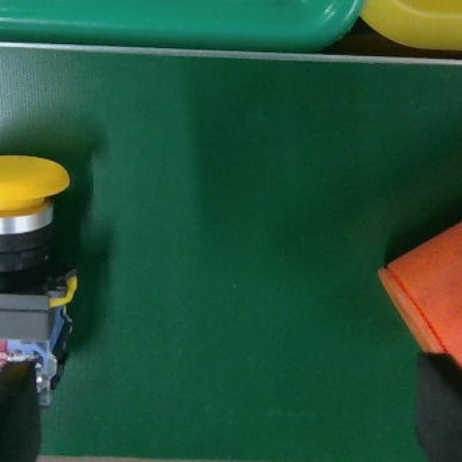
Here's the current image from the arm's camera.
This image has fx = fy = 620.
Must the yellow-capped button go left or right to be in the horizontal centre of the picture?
right
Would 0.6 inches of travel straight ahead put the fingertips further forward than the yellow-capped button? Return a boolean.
false
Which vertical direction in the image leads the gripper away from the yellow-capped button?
down
